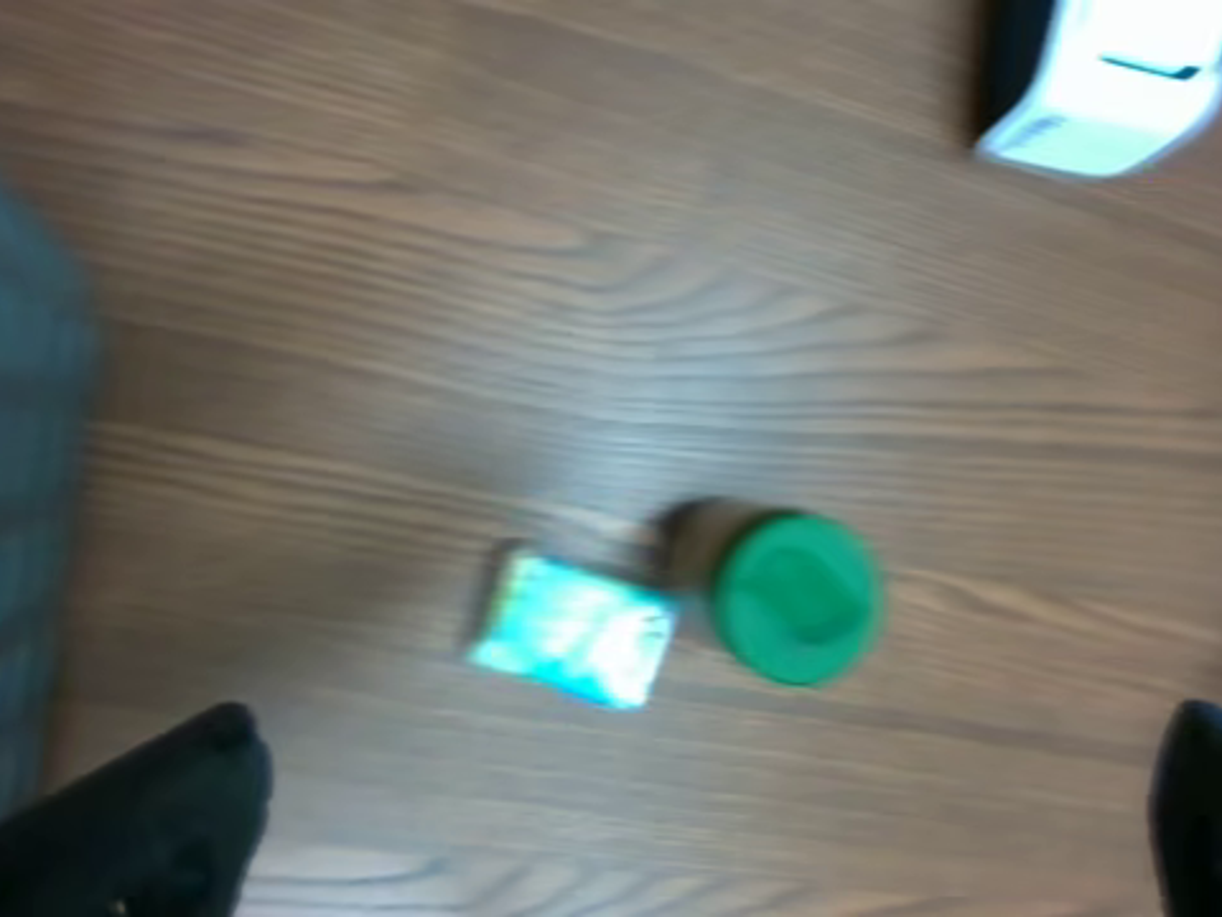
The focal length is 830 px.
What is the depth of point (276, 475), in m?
0.341
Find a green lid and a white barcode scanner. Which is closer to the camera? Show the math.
Green lid: pixel (798, 574), depth ≈ 30.8 cm
White barcode scanner: pixel (1108, 67), depth ≈ 36.0 cm
Compare the depths: 30.8 < 36.0
Answer: green lid
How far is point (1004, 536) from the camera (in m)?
0.429
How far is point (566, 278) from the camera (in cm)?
36.9
